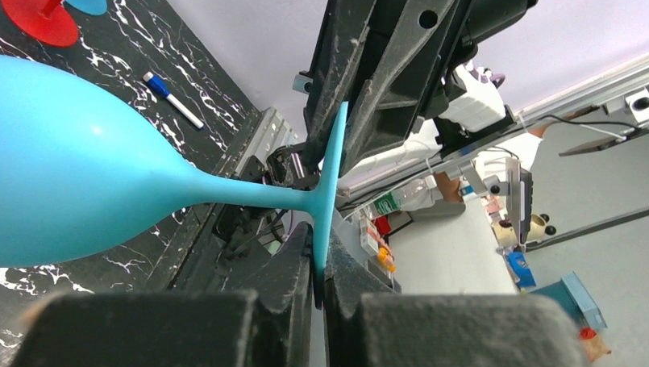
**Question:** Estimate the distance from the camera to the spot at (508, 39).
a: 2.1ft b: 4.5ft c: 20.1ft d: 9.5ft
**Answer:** a

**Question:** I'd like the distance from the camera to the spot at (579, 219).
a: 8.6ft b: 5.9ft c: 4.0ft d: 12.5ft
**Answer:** a

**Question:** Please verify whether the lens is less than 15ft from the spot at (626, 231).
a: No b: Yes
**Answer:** b

